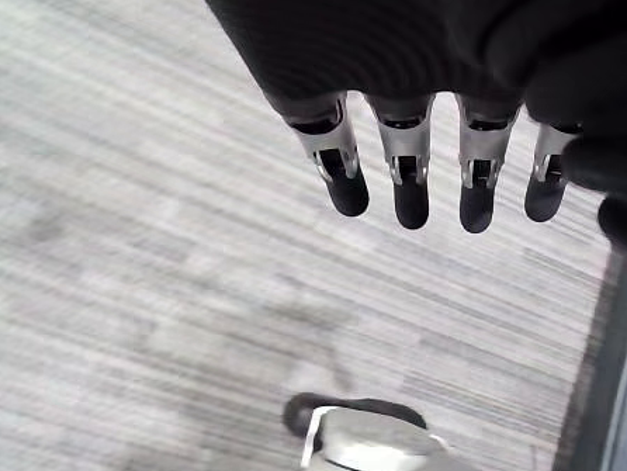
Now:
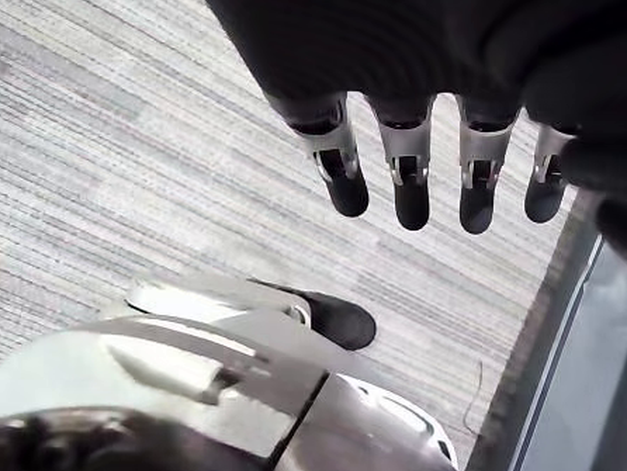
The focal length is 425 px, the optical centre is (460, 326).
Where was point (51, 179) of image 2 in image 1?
[111, 332]
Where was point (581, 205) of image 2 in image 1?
[613, 270]
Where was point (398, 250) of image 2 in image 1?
[440, 345]
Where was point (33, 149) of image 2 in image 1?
[91, 306]
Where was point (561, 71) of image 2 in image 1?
on the gripper
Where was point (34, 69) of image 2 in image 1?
[89, 229]
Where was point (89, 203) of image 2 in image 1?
[147, 349]
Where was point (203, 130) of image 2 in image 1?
[246, 261]
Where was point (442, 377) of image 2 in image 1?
[496, 465]
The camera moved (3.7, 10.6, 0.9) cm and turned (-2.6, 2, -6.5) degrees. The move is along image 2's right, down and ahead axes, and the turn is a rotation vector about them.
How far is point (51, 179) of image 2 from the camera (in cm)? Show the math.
Same point in image 1: (111, 332)
Lens distortion: small
Without the rotation = (111, 332) rotated by (2.6, -2, 6.5) degrees = (87, 271)
Parallax in y = 271 - 179 = 92 px
Pixels from centre = 271 - 326 = -55 px
Depth = (focal length * move down - pixels from centre * move ahead) / parallax = (425 * 10.6 - (-55) * 0.9) / 92 = (4505 - (-49.5)) / 92 = 4554.5 / 92 = 49.5 cm
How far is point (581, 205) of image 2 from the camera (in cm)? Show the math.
Same point in image 1: (613, 270)
Lens distortion: small
Without the rotation = (613, 270) rotated by (2.6, -2, 6.5) degrees = (604, 268)
Parallax in y = 268 - 205 = 63 px
Pixels from centre = 268 - 326 = -58 px
Depth = (focal length * move down - pixels from centre * move ahead) / parallax = (425 * 10.6 - (-58) * 0.9) / 63 = (4505 - (-52.2)) / 63 = 4557.2 / 63 = 72.3 cm
